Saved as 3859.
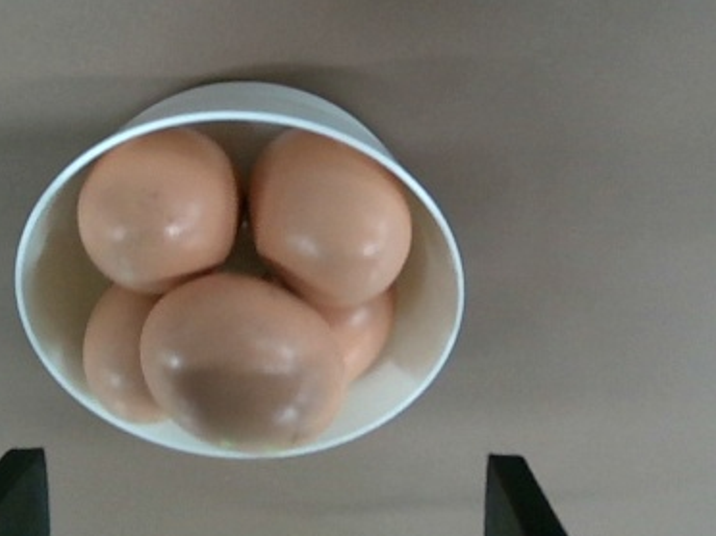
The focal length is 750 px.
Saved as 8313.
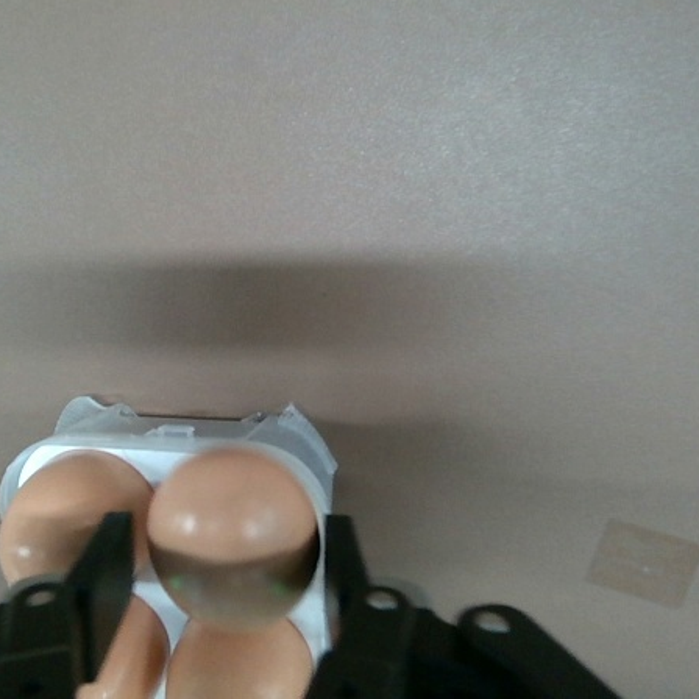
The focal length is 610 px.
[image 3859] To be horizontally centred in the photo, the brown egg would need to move right.
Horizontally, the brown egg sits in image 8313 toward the left.
